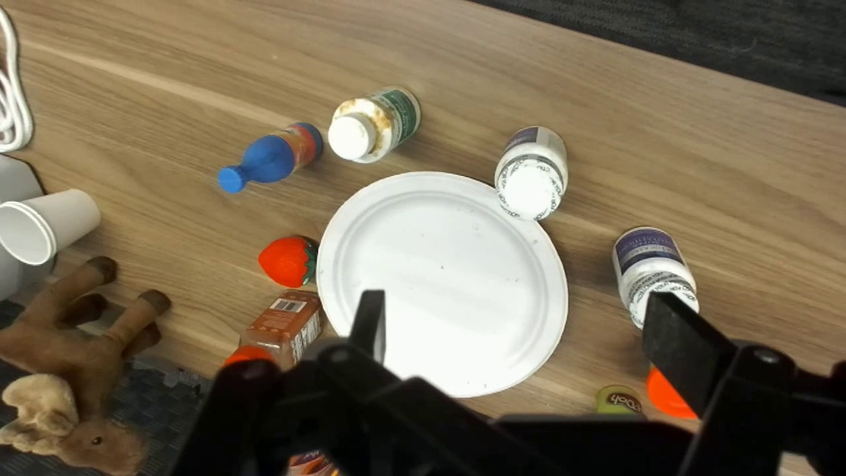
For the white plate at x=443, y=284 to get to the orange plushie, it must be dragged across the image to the left.
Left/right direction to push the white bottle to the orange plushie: left.
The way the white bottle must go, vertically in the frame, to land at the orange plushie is down.
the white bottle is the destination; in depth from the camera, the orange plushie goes closer
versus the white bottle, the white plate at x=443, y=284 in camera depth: farther
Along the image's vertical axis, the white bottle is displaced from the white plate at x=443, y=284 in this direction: up.
